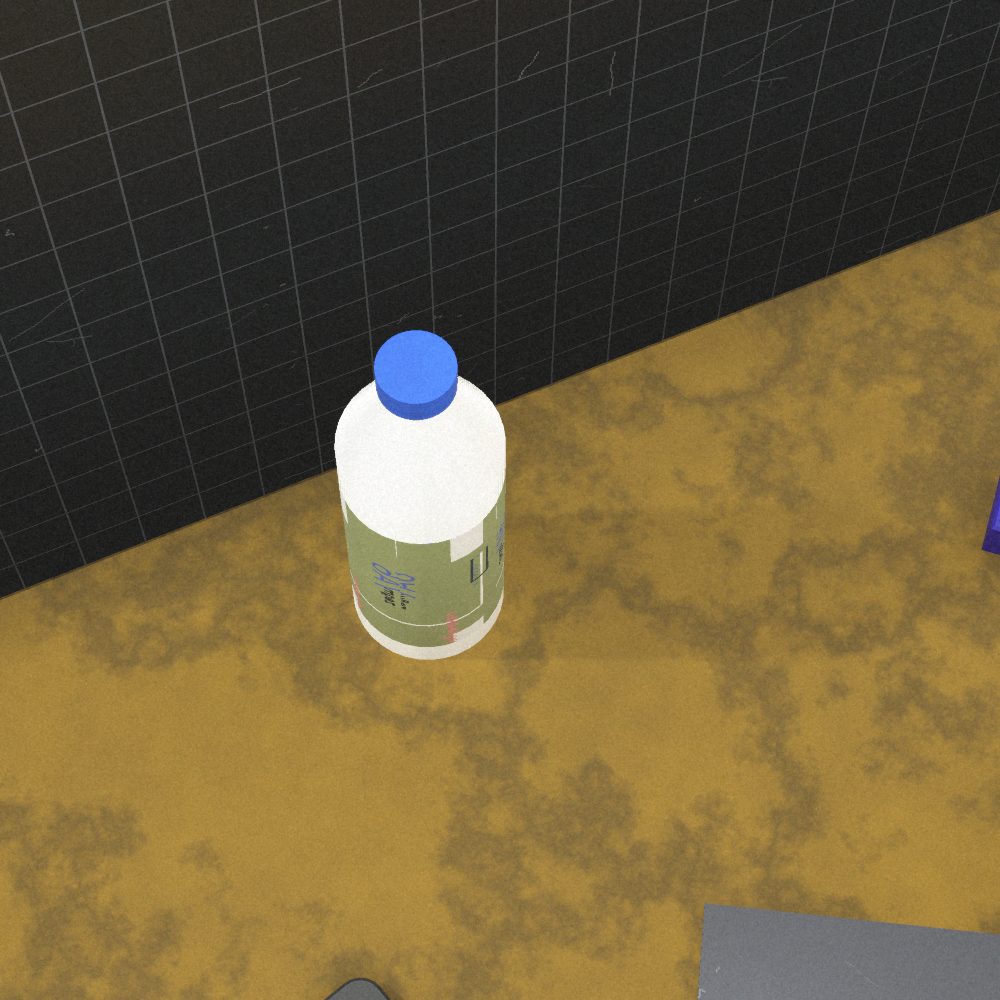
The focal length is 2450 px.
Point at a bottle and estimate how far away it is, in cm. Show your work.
Position in the image: (423, 501)
Opposite edges: (340, 495), (504, 495)
Size in the image = 504 - 340 = 164 px
True size ~ 6.4 cm
Distance = focal length * true size / size in the image = 2450 * 6.4 / 164 = 95.6 cm
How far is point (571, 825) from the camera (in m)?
1.022
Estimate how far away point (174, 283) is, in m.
1.122
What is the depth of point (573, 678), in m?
1.049
